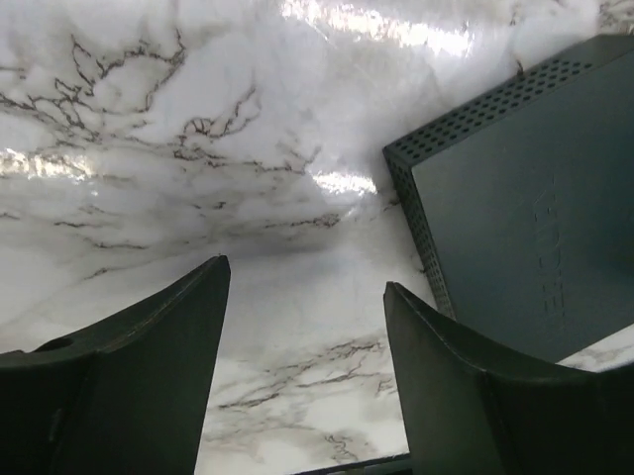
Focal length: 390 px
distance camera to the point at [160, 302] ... 10.2 cm.
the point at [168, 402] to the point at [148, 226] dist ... 6.8 cm.
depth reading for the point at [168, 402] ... 9.6 cm.
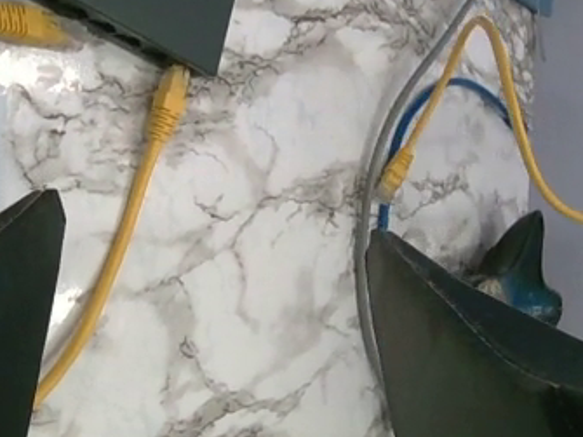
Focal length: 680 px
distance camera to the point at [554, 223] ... 74.8 cm.
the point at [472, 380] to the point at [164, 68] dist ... 25.7 cm.
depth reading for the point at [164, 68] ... 31.4 cm.
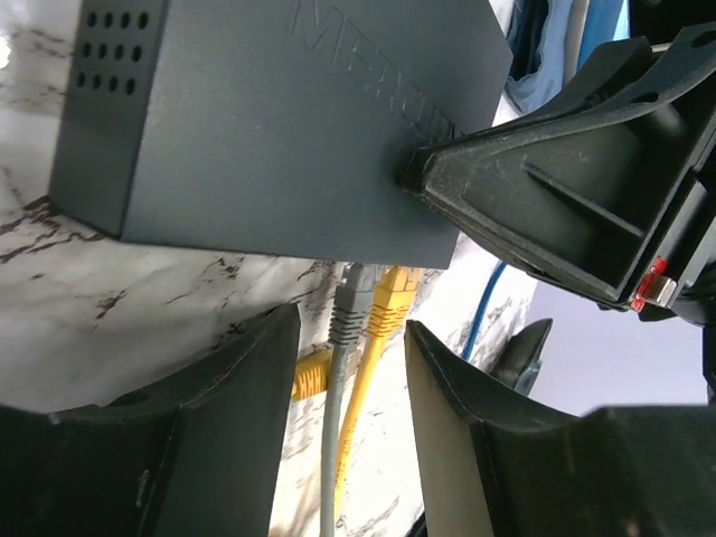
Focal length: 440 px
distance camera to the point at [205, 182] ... 7.8 cm.
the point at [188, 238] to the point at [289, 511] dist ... 16.5 cm.
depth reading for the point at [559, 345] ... 67.5 cm.
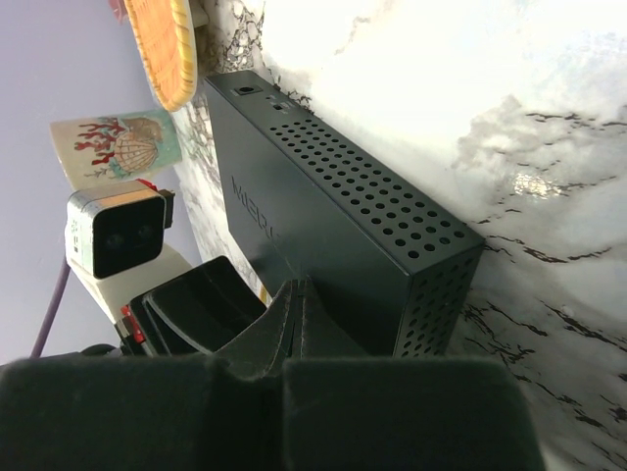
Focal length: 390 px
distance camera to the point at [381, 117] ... 11.7 cm.
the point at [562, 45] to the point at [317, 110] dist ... 9.6 cm.
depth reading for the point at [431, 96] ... 9.7 cm.
